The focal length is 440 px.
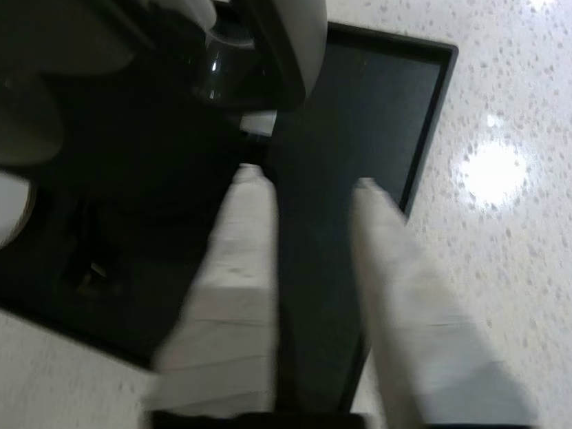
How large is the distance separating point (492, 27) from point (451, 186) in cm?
9.7

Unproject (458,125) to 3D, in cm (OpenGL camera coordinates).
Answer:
(10.0, 5.1, -25.9)

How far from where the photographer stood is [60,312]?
28.4cm

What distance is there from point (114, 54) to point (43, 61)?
0.067 feet

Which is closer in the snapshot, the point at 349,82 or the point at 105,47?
the point at 105,47

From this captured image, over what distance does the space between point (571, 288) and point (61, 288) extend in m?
0.305

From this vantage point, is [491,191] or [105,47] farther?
[491,191]

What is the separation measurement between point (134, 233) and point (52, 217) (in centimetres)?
6.3

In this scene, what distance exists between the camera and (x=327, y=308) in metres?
0.256

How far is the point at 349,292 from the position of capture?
0.256 metres

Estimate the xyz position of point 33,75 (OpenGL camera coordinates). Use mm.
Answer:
(-77, 42, -131)

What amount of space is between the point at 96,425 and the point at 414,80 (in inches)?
11.38

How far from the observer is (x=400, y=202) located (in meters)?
0.257

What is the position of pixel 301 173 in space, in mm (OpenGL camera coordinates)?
(9, 24, -268)

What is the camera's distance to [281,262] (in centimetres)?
26.5

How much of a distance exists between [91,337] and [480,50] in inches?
11.68

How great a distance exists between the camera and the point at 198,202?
26.8 cm

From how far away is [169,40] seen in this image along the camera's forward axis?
0.468 ft

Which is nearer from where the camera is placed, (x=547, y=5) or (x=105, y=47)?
(x=105, y=47)

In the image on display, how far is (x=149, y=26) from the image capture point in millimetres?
134

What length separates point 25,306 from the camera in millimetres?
290
